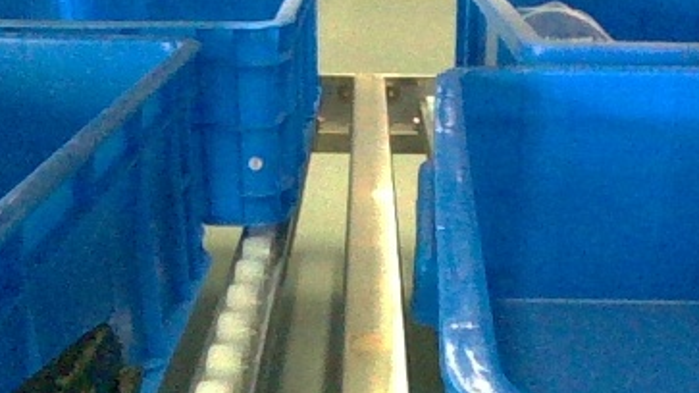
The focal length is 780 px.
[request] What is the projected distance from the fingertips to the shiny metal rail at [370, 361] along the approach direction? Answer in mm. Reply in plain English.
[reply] 270 mm ahead.
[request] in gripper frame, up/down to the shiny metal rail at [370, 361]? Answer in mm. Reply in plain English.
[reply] You need 260 mm down.
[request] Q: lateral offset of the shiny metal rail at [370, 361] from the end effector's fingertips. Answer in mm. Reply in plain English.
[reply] For the shiny metal rail at [370, 361]: 21 mm to the left.
